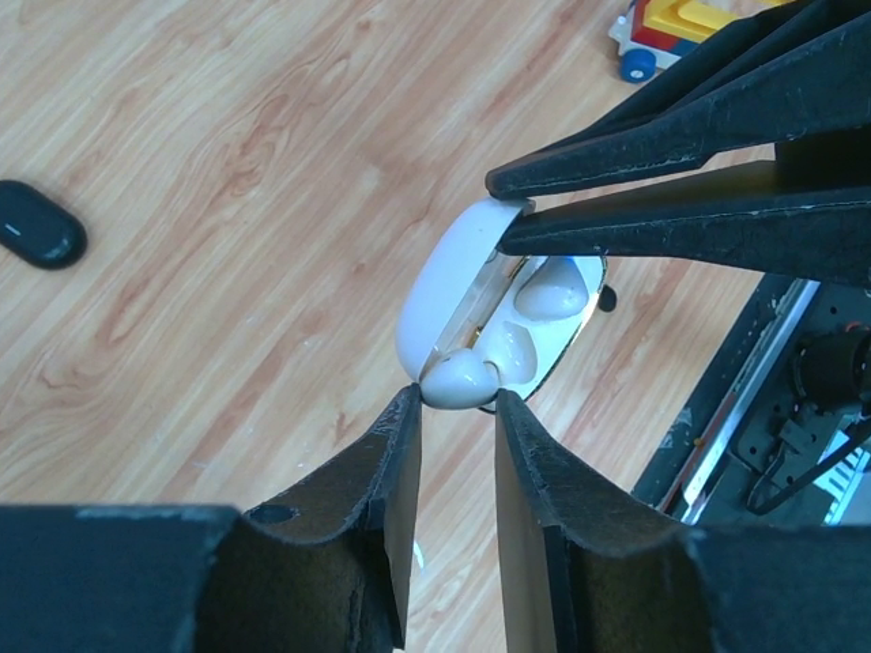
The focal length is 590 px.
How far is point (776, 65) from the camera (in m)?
0.098
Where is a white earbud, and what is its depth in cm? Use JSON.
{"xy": [463, 380], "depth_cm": 14.8}
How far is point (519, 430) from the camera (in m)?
0.112
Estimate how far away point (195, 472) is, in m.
0.382
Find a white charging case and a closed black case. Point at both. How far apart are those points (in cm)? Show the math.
White charging case: at (448, 278), depth ≈ 14.3 cm
Closed black case: at (29, 223), depth ≈ 35.3 cm
Difference across the image ≈ 26.5 cm
Depth difference = 35.3 - 14.3 = 21.0 cm
Total distance = sqrt(difference across the image^2 + depth difference^2) = sqrt(26.5^2 + 21.0^2) = 33.8 cm
